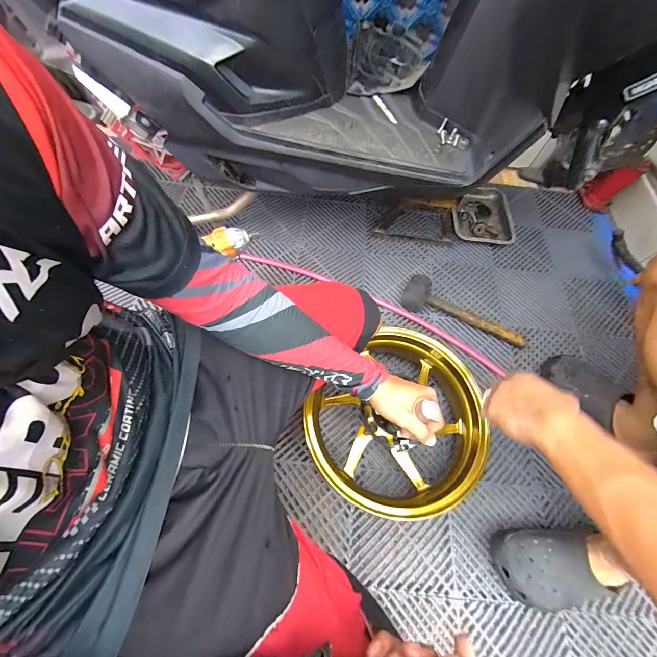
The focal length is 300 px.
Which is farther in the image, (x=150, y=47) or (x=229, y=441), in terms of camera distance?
(x=150, y=47)

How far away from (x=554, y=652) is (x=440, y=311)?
0.678 metres

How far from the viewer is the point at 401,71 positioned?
626 mm

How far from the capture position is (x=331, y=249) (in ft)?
2.937

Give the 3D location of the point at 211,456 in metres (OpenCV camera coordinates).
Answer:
(-0.139, 0.153, 0.351)

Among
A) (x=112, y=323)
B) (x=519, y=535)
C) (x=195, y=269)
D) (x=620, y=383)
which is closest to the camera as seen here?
(x=195, y=269)

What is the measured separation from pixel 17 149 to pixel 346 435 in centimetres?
63.8

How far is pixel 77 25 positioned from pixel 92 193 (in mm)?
423

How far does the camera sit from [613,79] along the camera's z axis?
60.5 cm

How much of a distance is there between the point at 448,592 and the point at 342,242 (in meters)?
0.859

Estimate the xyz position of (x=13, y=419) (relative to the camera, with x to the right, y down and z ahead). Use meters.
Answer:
(-0.202, 0.058, 0.189)

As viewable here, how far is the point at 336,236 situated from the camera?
0.919m

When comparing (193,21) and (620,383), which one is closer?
(193,21)

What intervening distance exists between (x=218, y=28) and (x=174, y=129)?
164 millimetres

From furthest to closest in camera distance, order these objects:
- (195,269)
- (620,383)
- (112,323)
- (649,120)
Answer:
(649,120) > (620,383) > (112,323) > (195,269)

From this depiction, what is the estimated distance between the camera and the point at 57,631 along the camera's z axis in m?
0.256

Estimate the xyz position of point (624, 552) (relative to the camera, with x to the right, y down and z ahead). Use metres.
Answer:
(0.243, 0.184, 0.243)

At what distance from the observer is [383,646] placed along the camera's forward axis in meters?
0.257

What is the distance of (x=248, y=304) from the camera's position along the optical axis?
1.161 feet

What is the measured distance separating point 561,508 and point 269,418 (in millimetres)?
655

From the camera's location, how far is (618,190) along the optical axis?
3.187 feet

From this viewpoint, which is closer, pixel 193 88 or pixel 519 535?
pixel 193 88

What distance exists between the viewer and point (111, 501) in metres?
0.274
